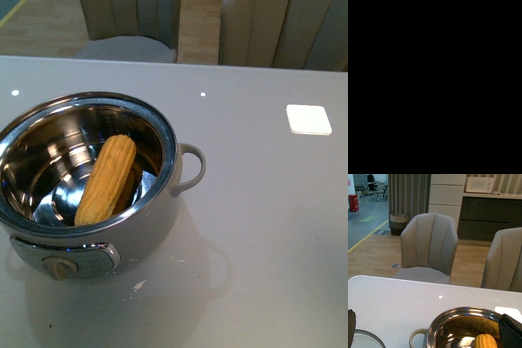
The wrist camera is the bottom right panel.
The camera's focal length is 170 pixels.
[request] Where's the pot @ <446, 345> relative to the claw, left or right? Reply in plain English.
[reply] Right, as far as I can tell.
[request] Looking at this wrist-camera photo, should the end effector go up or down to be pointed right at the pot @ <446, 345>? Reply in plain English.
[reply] The gripper should go down.
